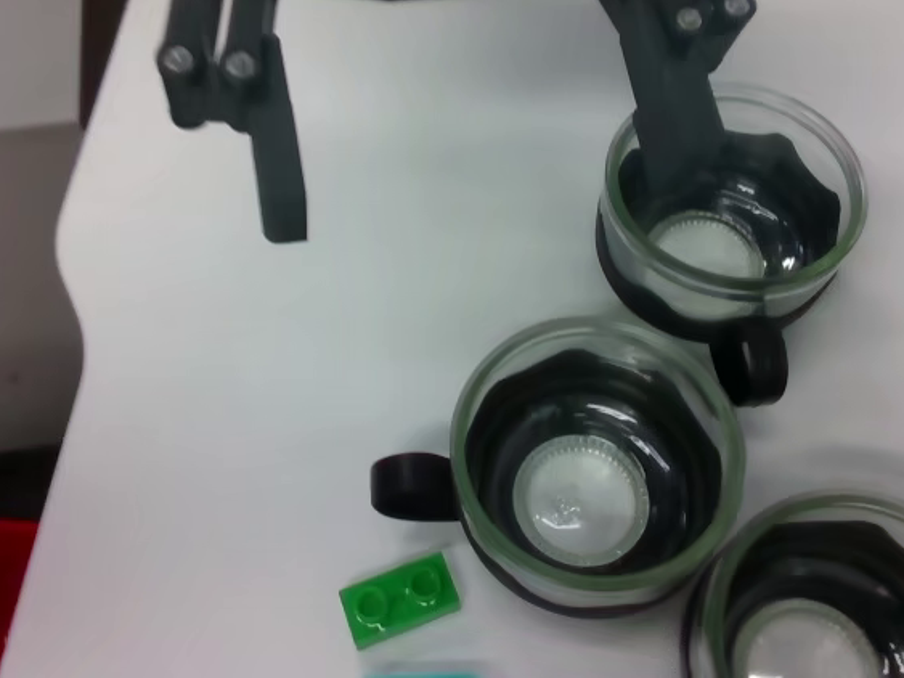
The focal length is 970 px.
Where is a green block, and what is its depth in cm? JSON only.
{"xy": [408, 596], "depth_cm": 27.1}
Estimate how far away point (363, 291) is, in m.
0.327
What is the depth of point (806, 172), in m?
0.304
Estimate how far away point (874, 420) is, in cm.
29.8
